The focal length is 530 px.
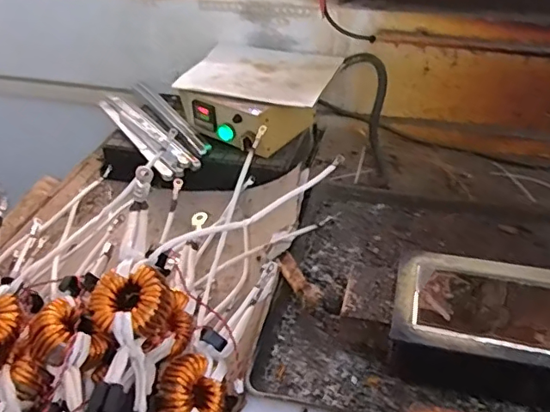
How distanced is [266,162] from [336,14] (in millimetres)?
305

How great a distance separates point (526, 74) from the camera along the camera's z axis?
0.925m

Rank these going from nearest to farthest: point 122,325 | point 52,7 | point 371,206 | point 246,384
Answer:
point 122,325 < point 246,384 < point 371,206 < point 52,7

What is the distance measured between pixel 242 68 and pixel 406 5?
0.314 meters

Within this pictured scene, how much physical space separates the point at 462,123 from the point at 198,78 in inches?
20.38

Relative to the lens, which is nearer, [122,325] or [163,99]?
[122,325]

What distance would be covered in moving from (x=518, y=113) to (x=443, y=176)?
0.689 feet

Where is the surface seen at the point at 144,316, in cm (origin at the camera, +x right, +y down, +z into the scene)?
(-13.2, 11.2, 54.2)

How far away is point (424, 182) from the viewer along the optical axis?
0.902m

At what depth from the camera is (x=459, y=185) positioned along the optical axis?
0.894 metres

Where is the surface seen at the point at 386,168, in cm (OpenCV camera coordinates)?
(20.0, -6.7, 94.1)

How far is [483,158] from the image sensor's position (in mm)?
980

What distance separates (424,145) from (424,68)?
0.145 metres

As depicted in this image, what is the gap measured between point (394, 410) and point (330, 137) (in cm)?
58.4

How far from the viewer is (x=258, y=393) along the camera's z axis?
22.86 inches

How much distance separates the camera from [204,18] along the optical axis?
1.033 m

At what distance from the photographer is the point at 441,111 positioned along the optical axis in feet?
3.323

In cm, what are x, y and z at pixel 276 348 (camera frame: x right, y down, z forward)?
(0.2, 17.2, 64.2)

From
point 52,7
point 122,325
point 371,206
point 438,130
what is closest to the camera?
point 122,325

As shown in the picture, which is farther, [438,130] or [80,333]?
[438,130]

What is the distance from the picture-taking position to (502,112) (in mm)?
987

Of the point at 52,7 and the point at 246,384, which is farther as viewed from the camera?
the point at 52,7

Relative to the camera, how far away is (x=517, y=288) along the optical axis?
1.959ft
